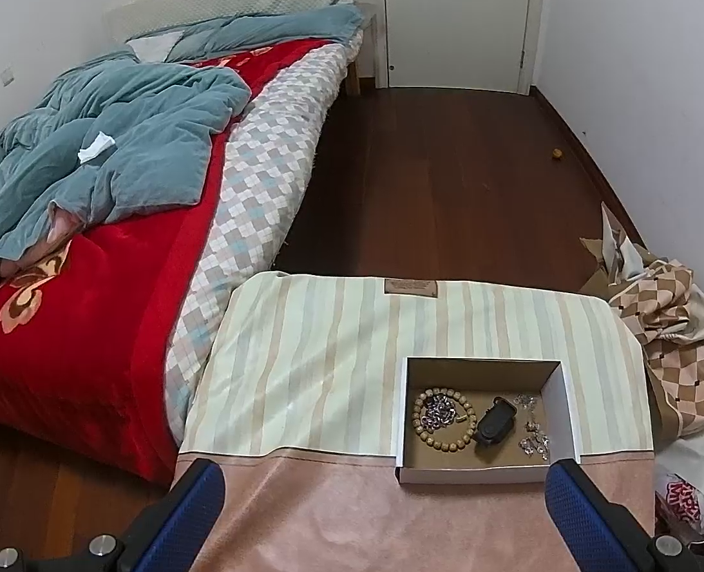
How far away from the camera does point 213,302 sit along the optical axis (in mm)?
550

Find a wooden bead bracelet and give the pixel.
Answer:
(439, 433)

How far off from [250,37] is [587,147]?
158.6 cm

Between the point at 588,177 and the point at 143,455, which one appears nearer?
the point at 143,455

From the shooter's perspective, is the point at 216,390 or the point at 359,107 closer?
the point at 216,390

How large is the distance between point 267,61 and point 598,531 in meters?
1.53

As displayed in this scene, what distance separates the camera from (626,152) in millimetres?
1163

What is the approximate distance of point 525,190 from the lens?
143.2 cm

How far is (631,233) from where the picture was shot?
46.24 inches

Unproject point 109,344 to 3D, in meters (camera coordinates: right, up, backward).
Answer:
(-0.339, -0.069, -0.473)

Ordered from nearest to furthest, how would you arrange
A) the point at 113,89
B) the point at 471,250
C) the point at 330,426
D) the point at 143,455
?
the point at 330,426 < the point at 143,455 < the point at 113,89 < the point at 471,250

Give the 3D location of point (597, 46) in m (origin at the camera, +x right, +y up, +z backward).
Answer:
(0.983, 1.070, -1.208)

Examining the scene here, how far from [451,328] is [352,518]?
0.880 ft

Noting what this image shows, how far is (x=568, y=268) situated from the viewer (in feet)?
3.80

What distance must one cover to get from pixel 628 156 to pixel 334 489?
1474 millimetres

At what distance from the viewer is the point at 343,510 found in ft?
1.20

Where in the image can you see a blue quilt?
(77,167)

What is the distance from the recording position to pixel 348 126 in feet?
6.08

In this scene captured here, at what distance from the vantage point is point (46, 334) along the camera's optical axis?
504mm

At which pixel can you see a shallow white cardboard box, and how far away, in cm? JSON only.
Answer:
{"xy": [568, 404], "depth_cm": 34.7}
